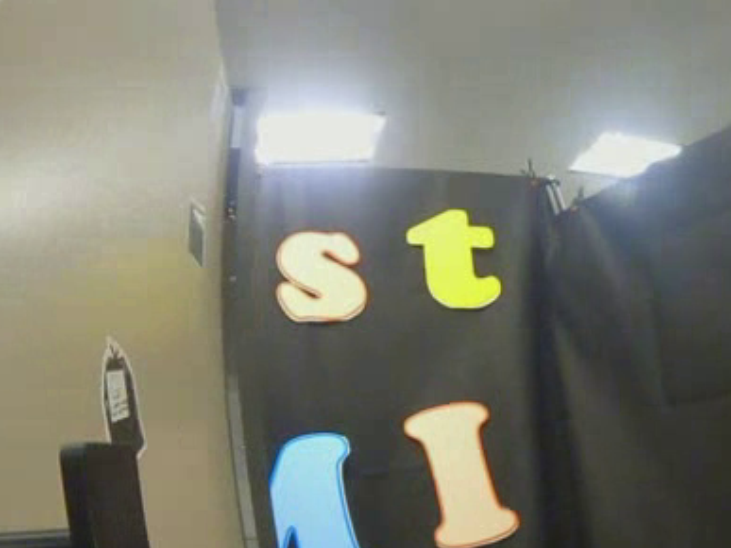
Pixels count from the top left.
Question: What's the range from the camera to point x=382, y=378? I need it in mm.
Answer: 1124

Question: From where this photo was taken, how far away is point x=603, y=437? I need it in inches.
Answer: 40

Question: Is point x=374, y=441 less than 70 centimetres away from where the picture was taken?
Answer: No

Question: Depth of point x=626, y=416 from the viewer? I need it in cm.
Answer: 100

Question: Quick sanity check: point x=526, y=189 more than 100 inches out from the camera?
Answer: No

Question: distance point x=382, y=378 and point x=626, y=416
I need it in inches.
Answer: 18

